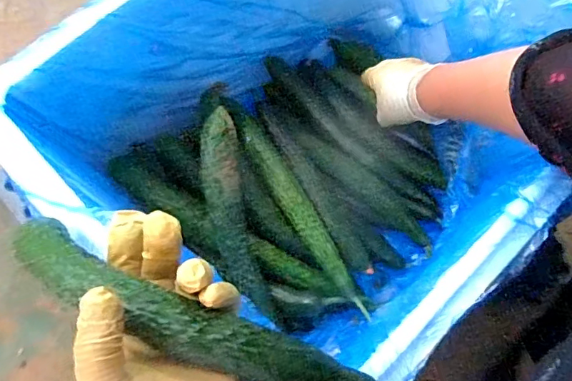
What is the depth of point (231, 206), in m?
0.451
